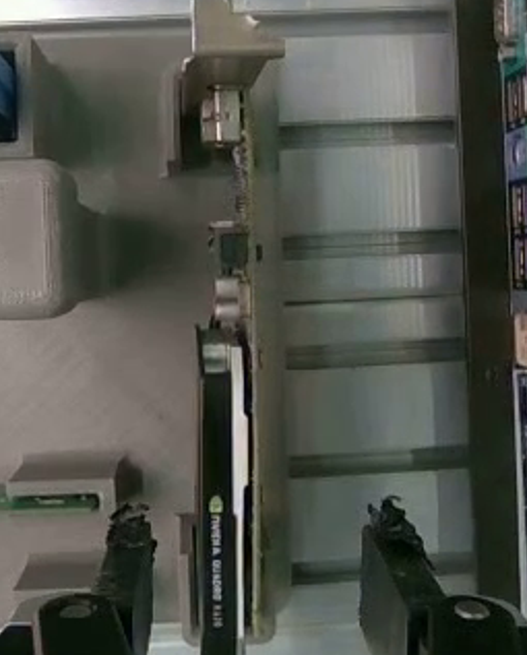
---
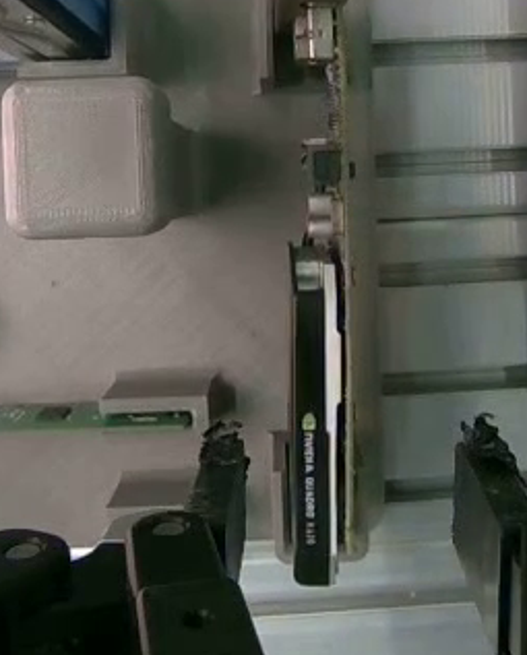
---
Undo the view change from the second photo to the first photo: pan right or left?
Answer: left
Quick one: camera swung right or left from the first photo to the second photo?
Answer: left
